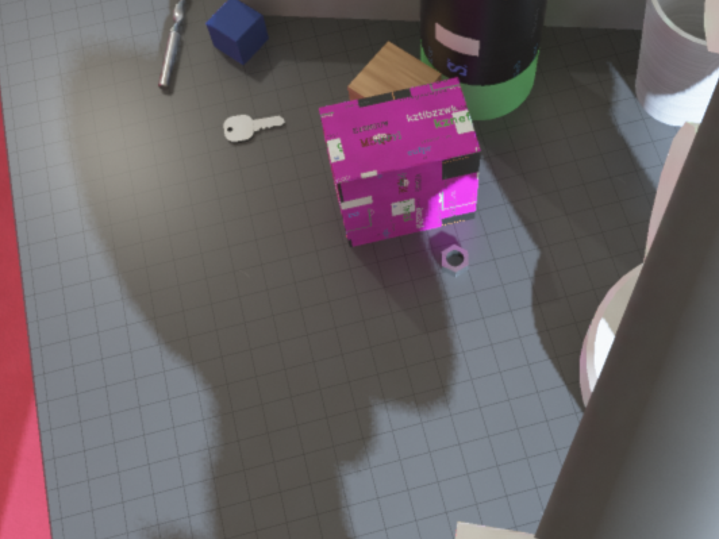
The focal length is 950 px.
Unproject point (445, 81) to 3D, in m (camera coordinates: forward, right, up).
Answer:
(0.533, 0.048, 0.106)

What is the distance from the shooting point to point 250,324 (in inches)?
22.74

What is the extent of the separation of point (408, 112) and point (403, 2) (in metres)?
0.144

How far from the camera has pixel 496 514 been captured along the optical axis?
52.3 centimetres

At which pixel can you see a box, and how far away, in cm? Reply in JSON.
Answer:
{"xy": [403, 161], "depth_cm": 51.6}

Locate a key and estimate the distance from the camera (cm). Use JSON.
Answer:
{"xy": [248, 127], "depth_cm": 62.7}

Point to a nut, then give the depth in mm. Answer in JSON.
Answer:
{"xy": [457, 253], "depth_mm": 581}

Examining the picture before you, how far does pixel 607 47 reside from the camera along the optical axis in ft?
2.086

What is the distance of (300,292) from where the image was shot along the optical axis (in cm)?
58.3

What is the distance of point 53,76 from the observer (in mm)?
658

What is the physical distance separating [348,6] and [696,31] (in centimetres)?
23.1

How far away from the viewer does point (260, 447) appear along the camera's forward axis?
0.548 meters

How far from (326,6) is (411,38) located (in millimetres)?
62

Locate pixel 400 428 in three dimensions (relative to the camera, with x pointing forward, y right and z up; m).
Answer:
(0.546, 0.024, -0.092)

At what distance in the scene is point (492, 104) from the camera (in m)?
0.605

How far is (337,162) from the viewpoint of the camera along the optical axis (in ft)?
1.700
